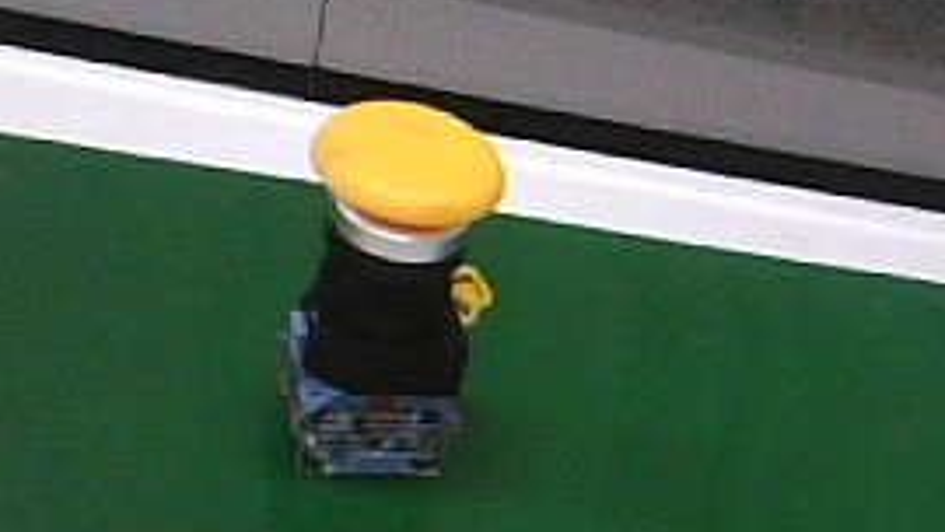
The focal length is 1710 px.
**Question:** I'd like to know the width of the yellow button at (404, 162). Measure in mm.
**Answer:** The real width of the yellow button at (404, 162) is roughly 36 mm.

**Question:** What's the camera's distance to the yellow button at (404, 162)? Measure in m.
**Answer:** In camera coordinates, the yellow button at (404, 162) has a depth of 0.331 m.

